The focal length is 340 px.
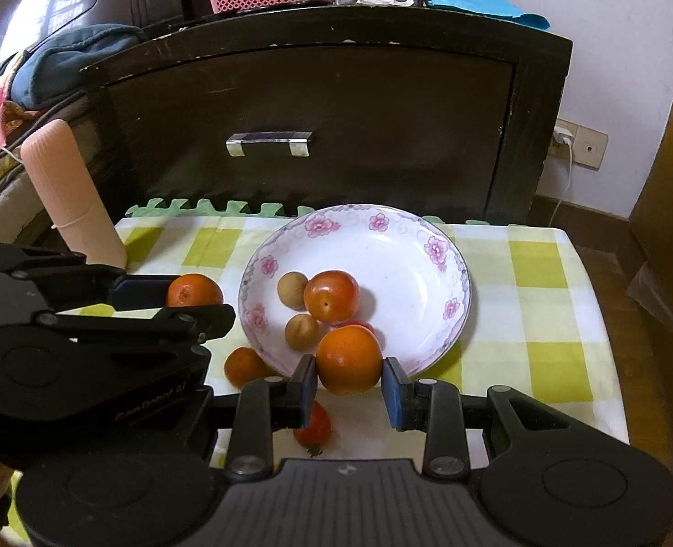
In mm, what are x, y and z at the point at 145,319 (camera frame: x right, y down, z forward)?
(-72, 17, 112)

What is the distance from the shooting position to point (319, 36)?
241 mm

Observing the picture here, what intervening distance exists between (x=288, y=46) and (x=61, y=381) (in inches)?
11.93

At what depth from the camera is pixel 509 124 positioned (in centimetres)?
25.5

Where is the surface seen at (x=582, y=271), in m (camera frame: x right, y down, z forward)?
(0.244, -0.005, 0.274)

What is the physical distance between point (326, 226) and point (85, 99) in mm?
394

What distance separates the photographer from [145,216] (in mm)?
403

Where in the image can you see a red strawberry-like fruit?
(314, 425)

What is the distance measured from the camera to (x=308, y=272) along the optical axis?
306 mm

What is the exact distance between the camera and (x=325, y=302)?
0.245 m

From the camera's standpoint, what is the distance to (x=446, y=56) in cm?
23.1

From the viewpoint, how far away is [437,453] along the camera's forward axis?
2.39 inches

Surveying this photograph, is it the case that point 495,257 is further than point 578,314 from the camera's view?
Yes

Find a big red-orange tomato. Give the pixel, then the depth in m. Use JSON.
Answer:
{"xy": [331, 296], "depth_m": 0.244}

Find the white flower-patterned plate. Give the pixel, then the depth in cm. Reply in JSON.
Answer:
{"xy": [435, 247], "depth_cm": 28.6}

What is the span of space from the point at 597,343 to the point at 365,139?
0.286m

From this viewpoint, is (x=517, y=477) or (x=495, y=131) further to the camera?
(x=495, y=131)

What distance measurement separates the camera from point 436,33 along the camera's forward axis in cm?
21.7

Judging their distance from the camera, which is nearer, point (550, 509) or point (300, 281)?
point (550, 509)

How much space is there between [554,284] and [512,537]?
29.7 centimetres
